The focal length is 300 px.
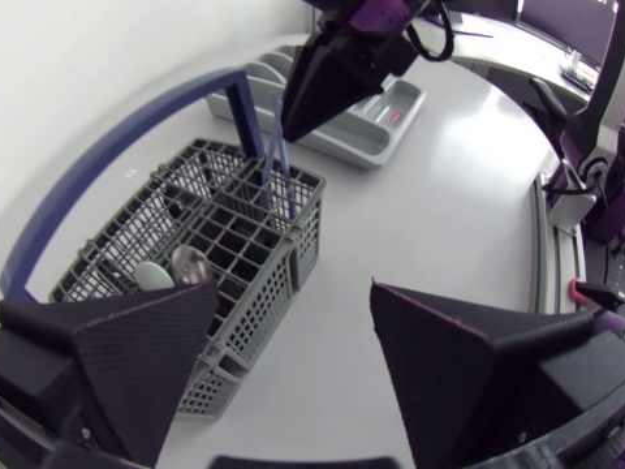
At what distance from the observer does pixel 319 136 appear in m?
0.395

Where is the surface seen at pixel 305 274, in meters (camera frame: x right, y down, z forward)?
(-0.007, 0.041, 0.302)

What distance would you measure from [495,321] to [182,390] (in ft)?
0.284

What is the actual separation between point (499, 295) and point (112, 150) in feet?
1.294

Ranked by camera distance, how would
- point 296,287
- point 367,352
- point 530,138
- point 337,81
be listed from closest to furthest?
point 337,81 → point 367,352 → point 296,287 → point 530,138

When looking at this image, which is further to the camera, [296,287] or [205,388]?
[296,287]

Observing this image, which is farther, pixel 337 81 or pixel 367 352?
pixel 367 352

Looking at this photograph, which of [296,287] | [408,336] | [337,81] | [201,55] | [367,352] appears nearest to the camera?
[408,336]

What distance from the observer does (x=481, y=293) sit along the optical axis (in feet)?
1.000

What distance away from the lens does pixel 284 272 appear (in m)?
0.239

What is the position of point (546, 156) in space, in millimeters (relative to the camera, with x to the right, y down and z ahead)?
(496, -151, 463)

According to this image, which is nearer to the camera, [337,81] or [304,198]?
[337,81]

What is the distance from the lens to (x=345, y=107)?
0.188m

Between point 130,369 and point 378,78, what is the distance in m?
0.209

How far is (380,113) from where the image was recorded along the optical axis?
49.8 cm

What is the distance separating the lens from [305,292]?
310 millimetres

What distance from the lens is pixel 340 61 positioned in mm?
168

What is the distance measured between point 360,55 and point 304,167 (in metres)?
0.254

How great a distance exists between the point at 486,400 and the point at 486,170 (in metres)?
0.486

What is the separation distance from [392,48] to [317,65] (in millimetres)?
57

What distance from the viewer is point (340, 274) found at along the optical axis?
0.323 meters

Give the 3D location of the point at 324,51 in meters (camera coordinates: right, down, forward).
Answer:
(0.009, -0.122, 0.171)

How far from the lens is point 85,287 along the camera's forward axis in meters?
0.179
